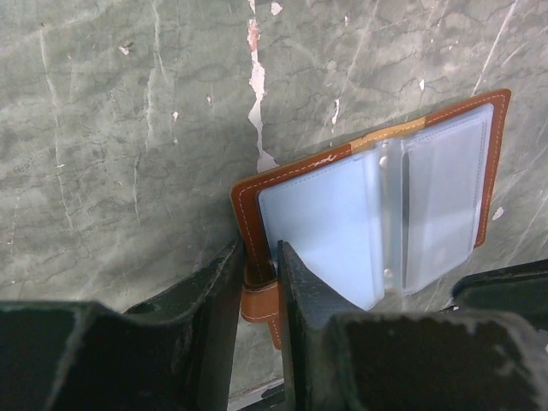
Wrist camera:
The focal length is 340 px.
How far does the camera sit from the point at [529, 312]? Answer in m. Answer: Roughly 0.136 m.
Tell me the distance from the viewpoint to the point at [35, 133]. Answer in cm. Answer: Roughly 10.5 cm.
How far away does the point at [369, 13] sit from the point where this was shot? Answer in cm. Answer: Roughly 13.4 cm.
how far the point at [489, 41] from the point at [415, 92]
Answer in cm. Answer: Roughly 4.8 cm.
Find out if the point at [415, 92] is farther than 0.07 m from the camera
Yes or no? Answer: Yes.
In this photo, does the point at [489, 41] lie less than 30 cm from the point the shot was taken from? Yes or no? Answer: Yes.
